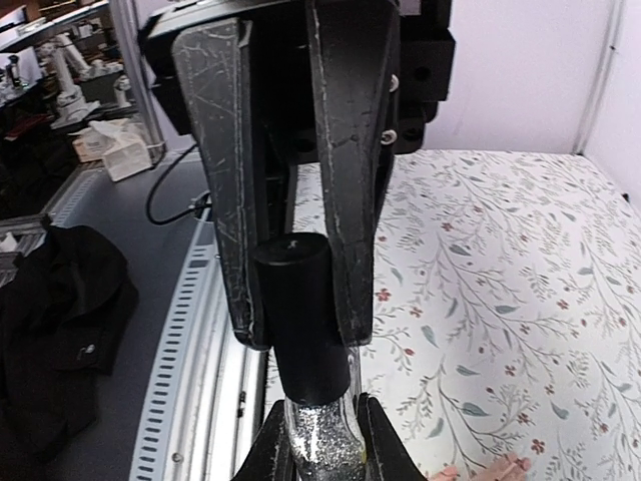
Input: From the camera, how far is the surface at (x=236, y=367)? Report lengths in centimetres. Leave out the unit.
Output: 35
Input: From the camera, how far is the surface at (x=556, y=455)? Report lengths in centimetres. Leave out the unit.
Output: 24
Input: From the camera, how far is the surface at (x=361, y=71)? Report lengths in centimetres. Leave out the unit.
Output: 6
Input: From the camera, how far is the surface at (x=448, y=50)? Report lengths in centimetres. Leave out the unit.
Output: 10
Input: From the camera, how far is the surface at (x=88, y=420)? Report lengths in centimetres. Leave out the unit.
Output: 28
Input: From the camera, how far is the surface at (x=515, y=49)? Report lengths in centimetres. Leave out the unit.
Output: 54
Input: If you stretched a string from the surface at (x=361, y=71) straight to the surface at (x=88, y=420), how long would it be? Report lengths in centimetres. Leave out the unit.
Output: 42
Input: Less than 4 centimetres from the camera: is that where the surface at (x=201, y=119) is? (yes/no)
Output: No.
